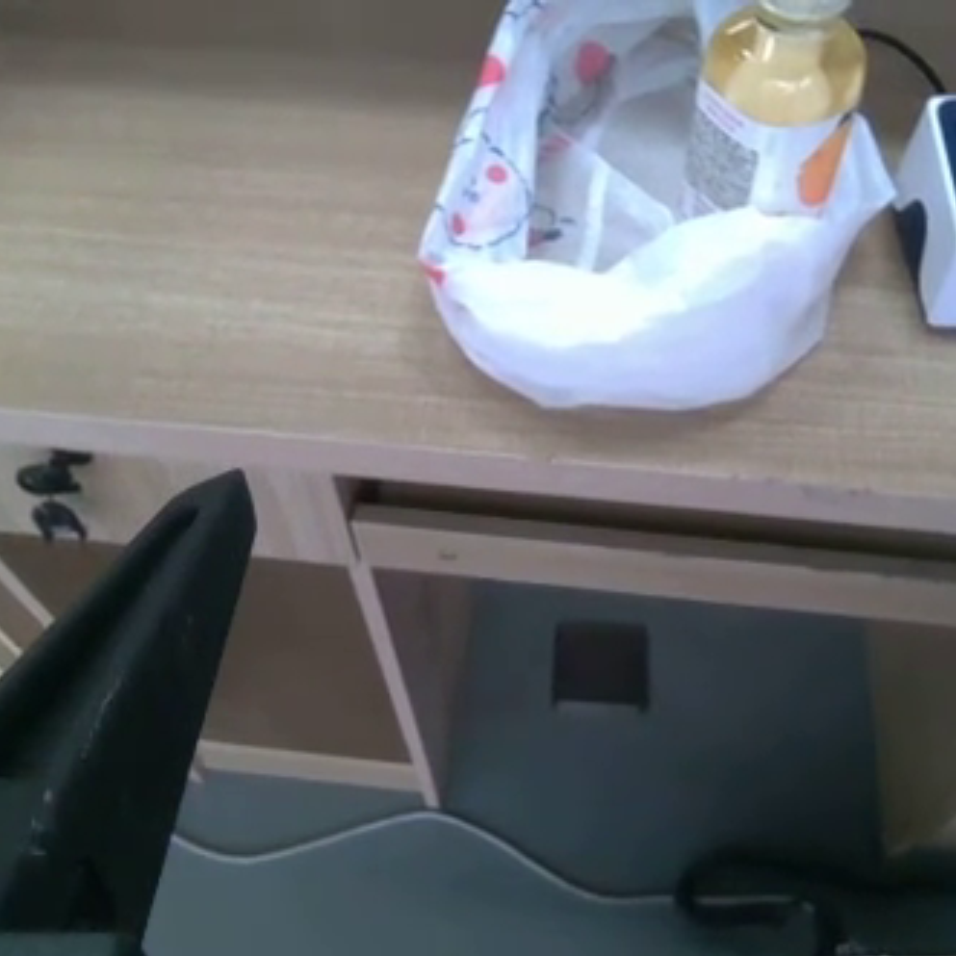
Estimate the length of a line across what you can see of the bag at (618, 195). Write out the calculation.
True size ≈ 20.0 cm
Edges: (456, 138), (835, 271)
Apparent size = √((835 - 456)² + (271 - 138)²) = 402 px
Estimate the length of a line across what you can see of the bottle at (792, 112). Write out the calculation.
True size ≈ 6.6 cm
Edges: (697, 96), (850, 122)
Apparent size = √((850 - 697)² + (122 - 96)²) = 155 px
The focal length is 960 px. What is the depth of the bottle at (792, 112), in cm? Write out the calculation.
Distance = focal length · true size / apparent size = 960 · 6.6 / 155 = 40.9 cm
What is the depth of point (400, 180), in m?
0.560
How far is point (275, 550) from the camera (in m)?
0.582
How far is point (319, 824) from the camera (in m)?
1.071
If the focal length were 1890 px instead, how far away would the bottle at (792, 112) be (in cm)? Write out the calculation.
Distance = focal length · true size / apparent size = 1890 · 6.6 / 155 = 80.5 cm
